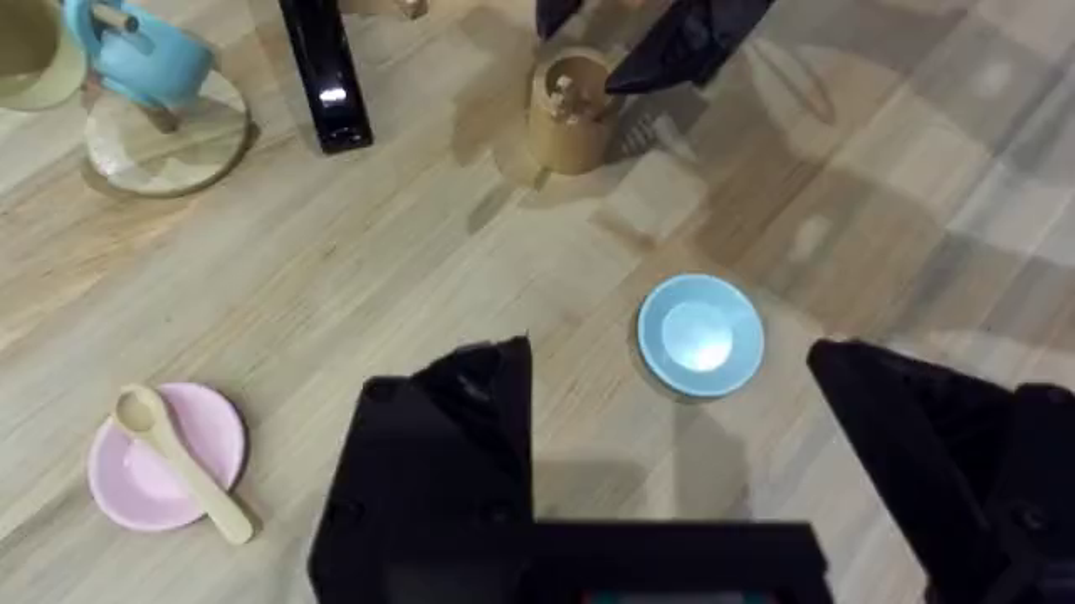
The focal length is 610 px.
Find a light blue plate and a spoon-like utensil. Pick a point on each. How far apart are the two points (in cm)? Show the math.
Light blue plate: at (699, 321), depth ≈ 38.9 cm
Spoon-like utensil: at (140, 411), depth ≈ 33.3 cm
Gap in the image plane ≈ 32.4 cm
Depth gap = 38.9 − 33.3 = 5.6 cm
Total distance = √(gap in the image plane² + depth gap²) = √(32.4² + 5.6²) = 32.9 cm
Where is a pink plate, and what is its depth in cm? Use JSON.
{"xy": [136, 487], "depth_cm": 32.9}
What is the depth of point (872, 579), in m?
0.349
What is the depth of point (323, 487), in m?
0.342
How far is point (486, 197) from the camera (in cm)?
41.1
